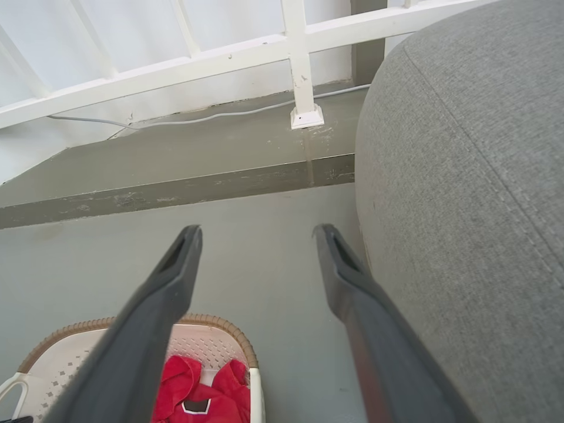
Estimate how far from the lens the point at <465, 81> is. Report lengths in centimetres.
The camera is 20.0 centimetres from the point at <465, 81>.

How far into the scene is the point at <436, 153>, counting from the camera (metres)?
The point at <436, 153> sits about 0.193 metres away.

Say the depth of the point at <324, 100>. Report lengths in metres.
Roughly 0.718 metres.

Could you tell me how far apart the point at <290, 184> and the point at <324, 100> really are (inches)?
10.0 inches

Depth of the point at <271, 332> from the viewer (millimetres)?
426 millimetres from the camera.

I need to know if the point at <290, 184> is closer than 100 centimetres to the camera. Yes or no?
yes

